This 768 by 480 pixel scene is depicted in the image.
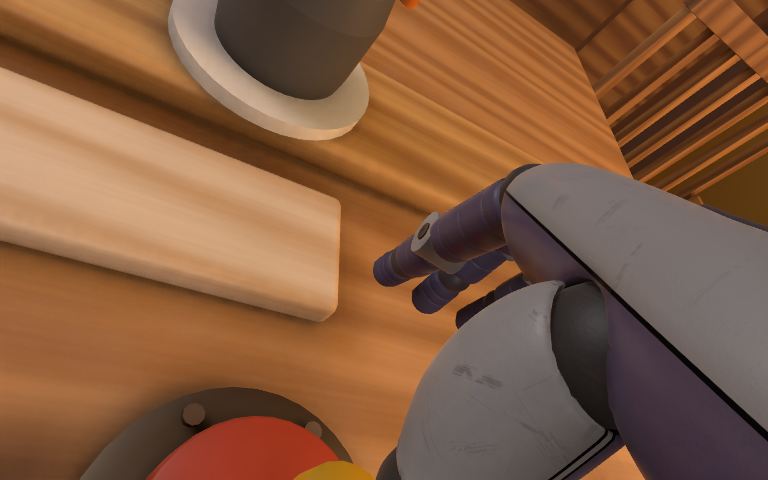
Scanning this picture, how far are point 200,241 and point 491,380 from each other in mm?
274

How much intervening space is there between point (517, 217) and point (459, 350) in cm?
3.9

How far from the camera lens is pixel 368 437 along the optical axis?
1.124ft

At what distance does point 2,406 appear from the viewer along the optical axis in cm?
24.0

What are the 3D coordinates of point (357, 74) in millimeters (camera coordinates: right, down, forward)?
(-27, -166, 490)

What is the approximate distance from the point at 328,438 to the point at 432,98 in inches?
18.95

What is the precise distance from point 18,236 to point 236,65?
0.20m

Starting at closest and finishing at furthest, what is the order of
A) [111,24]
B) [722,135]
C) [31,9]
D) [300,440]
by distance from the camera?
[300,440] < [31,9] < [111,24] < [722,135]

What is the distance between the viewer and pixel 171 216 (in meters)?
0.32

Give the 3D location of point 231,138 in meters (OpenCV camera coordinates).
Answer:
(-0.130, -0.087, 0.417)

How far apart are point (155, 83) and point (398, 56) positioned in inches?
14.77

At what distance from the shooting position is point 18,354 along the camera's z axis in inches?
10.04

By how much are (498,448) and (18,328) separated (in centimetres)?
28.0

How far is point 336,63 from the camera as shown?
1.291 feet

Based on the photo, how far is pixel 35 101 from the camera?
11.95 inches

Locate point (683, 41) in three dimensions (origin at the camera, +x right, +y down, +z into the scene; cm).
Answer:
(123.2, -81.7, 201.0)

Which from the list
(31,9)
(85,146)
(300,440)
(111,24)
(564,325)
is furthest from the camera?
(111,24)

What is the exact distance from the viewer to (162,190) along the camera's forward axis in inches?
12.64

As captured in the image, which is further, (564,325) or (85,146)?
(85,146)

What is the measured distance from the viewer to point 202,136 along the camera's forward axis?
0.40m

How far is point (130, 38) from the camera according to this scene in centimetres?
36.5

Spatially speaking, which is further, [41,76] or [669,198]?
[41,76]
